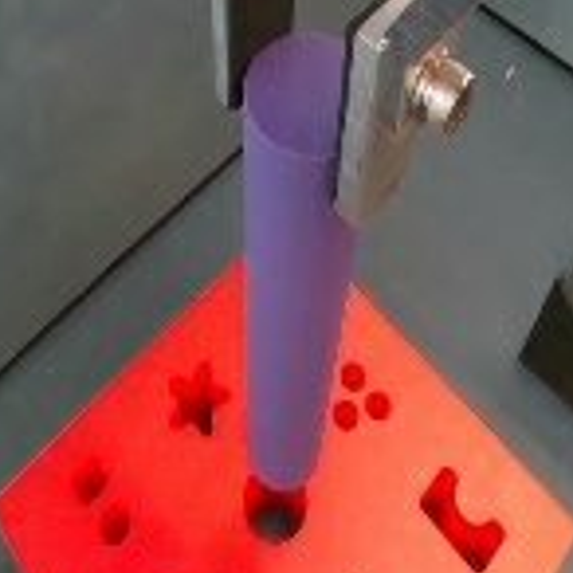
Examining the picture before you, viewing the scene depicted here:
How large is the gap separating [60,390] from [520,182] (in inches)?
14.96

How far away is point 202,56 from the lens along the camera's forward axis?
0.49 metres

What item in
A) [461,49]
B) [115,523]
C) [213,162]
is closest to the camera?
[115,523]

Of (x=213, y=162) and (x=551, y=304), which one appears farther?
(x=213, y=162)

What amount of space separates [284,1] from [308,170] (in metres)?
0.04

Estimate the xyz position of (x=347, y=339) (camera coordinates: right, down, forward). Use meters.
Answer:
(0.038, 0.024, 0.386)

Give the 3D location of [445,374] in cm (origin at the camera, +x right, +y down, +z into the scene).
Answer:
(11.0, 4.6, 43.2)

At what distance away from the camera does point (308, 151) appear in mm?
146

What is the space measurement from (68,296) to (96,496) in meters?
0.12

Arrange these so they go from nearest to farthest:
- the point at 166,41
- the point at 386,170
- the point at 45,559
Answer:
the point at 386,170, the point at 45,559, the point at 166,41

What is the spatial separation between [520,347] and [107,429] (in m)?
0.28

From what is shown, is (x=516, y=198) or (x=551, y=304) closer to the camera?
(x=551, y=304)

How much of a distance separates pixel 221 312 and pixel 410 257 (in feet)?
0.53

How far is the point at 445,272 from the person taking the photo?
0.47m

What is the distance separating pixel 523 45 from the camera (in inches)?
23.25

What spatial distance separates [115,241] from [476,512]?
0.938 feet

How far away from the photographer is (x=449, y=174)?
1.688 ft

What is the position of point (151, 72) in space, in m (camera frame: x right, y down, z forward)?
(-0.105, -0.124, 0.467)

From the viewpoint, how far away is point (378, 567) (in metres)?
0.33

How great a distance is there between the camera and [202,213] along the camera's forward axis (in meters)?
0.49

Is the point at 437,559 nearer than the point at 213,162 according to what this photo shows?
Yes

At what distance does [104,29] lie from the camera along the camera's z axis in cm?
44.4

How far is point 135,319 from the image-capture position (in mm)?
448
